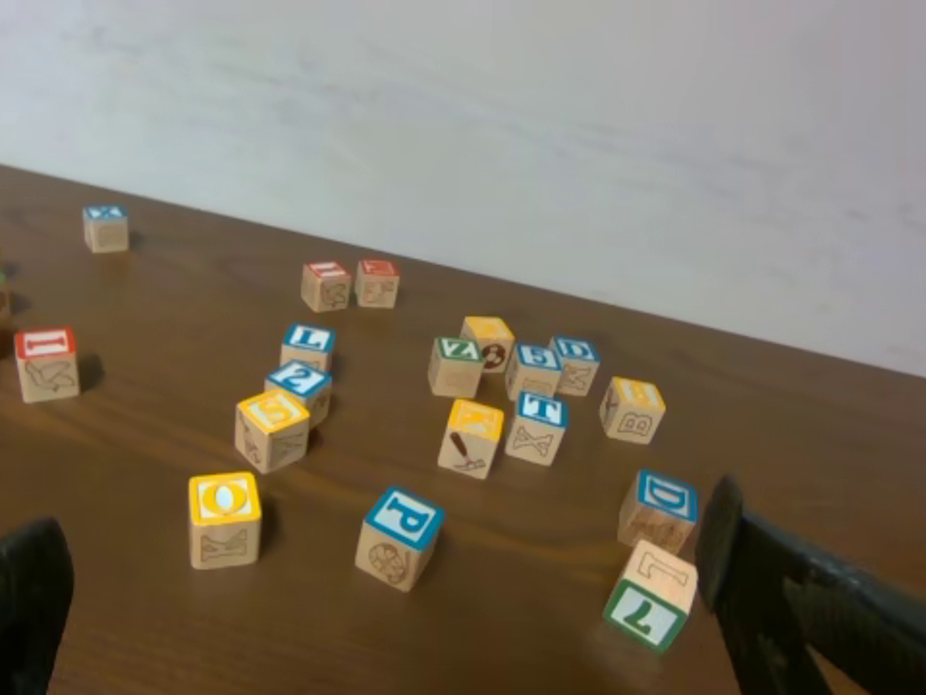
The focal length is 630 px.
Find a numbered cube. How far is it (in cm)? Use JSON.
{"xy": [658, 582], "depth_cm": 28.2}
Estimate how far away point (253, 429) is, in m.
0.33
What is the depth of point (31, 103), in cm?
62.8
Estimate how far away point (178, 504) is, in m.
0.31
